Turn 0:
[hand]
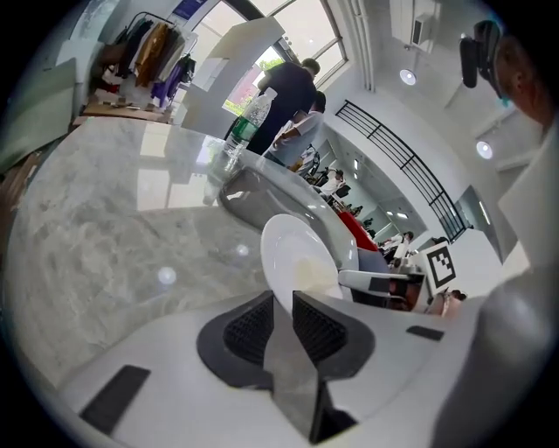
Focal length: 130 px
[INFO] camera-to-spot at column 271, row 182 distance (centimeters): 43.8
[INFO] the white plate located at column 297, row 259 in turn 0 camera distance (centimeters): 15.9
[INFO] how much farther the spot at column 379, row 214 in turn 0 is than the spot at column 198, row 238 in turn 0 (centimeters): 499.5
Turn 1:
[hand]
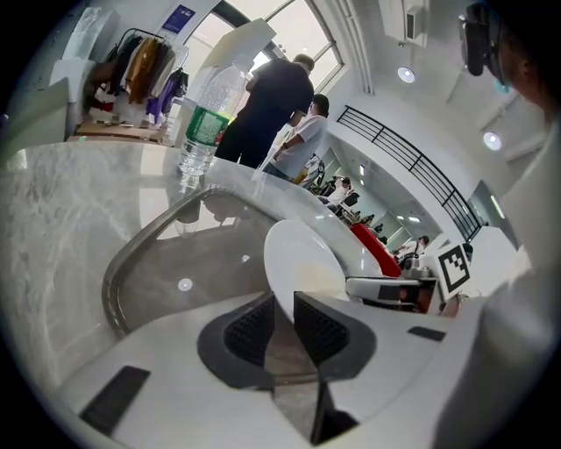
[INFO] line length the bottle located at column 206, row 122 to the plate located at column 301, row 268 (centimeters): 25.9
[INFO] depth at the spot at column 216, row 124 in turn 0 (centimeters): 125.7
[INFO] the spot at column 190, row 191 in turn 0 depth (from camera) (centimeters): 18.4
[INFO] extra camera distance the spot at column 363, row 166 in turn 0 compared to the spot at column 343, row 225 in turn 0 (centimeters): 341.1
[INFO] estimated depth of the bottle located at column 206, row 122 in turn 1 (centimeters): 16.0
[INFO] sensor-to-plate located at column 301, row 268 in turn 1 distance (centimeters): 15.8
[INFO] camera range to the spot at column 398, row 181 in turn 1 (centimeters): 301.9
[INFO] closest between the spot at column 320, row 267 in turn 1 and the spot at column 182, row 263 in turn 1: spot at column 182, row 263 in turn 1
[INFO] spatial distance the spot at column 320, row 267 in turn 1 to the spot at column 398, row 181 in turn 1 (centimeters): 457.3
